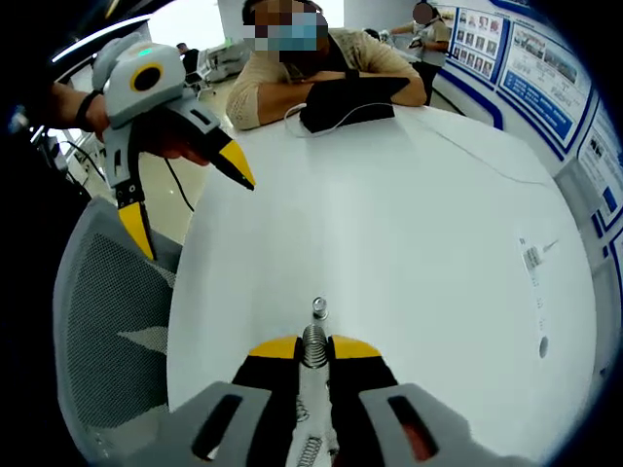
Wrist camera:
Measured from the camera, the pin at (x=319, y=309) is 16.2 cm away.
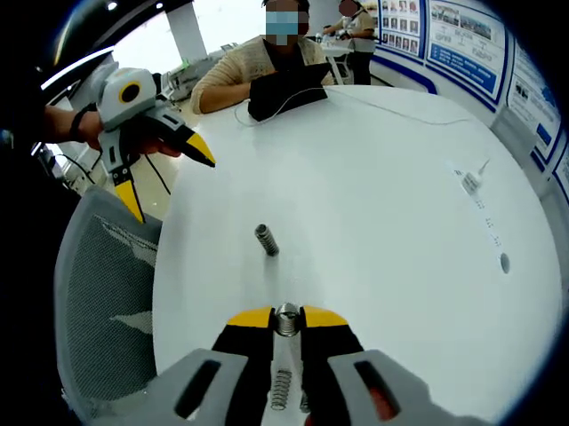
Measured from the camera, pixel (x=387, y=117) is 38.0 cm away.
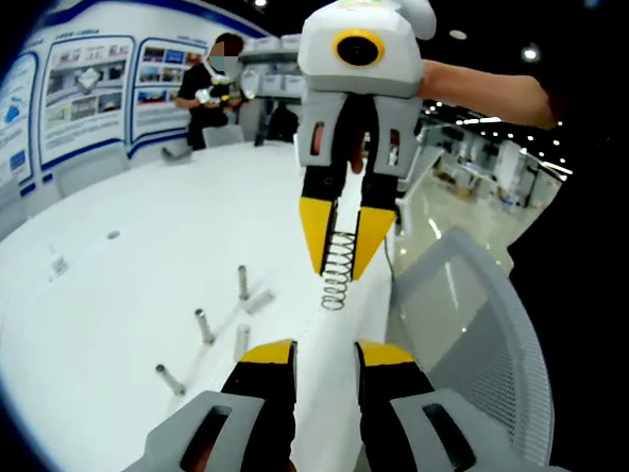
Measured from the camera, pixel (x=198, y=190) is 65.4 cm away.
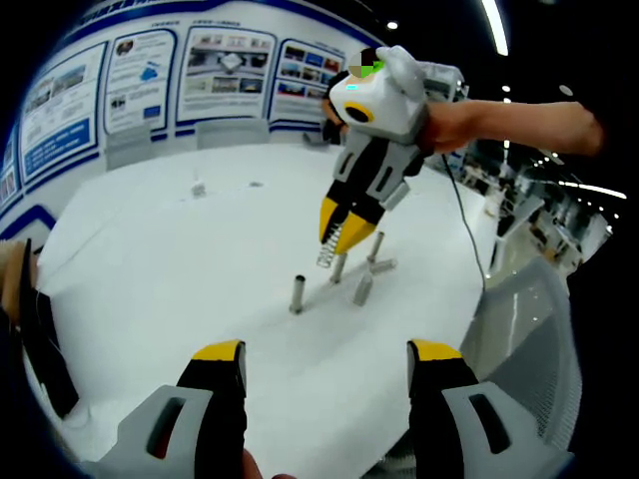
Measured from the camera, the spring at (x=325, y=255) is 23.1 cm away.
